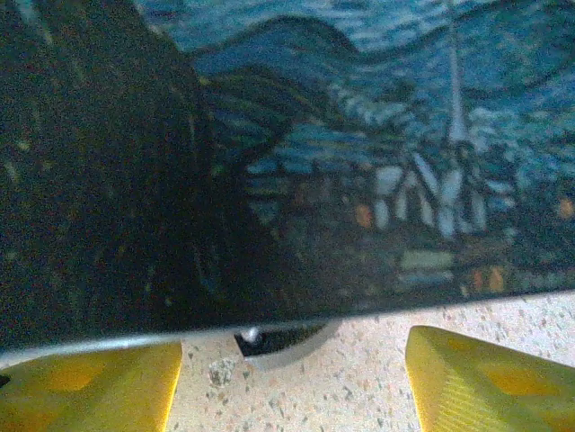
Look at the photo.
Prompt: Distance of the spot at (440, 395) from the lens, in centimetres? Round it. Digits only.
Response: 7

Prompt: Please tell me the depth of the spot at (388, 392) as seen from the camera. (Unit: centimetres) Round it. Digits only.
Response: 13

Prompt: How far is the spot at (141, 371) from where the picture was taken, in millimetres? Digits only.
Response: 73

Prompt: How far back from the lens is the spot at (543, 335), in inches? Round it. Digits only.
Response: 6

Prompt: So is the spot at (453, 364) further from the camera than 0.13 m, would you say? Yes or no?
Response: no

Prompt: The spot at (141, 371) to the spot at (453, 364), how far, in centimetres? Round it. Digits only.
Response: 6

